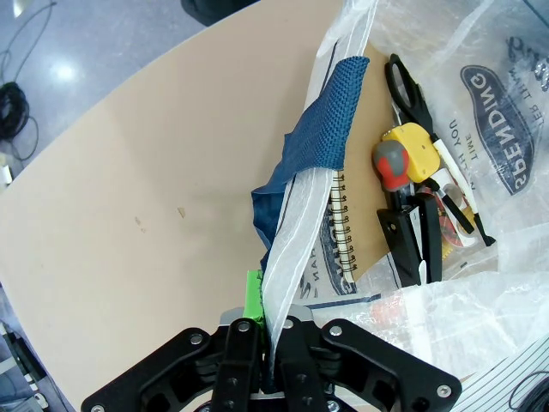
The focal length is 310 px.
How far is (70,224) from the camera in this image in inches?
14.30

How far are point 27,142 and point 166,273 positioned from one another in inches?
64.65

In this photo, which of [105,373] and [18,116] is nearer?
[105,373]

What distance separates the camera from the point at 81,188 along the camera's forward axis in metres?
0.36

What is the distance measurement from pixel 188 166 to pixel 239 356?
0.29 m

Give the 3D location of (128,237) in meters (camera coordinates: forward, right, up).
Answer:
(0.359, -0.182, -0.034)

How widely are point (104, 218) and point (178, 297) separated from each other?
0.14 metres

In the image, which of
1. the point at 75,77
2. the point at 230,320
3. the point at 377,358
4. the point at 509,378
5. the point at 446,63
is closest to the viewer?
the point at 377,358

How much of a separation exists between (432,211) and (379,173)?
0.06m

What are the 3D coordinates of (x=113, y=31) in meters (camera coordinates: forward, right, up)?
(1.277, -0.835, 0.930)

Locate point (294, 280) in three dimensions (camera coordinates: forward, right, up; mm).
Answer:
(116, 8, -27)

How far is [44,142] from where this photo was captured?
4.325 feet

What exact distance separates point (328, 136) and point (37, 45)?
212.6cm

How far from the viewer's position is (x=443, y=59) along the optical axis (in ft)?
0.83

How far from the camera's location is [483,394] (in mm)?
346

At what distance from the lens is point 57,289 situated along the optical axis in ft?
1.21

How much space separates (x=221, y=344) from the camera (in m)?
0.10

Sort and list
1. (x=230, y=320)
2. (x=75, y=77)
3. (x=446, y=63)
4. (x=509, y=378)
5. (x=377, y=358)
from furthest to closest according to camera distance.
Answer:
(x=75, y=77), (x=509, y=378), (x=446, y=63), (x=230, y=320), (x=377, y=358)

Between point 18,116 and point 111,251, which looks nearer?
point 111,251

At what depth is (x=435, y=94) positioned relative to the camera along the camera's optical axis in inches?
11.02

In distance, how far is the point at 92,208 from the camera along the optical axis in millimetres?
361

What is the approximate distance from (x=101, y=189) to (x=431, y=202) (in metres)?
0.38

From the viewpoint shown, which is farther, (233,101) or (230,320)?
(233,101)
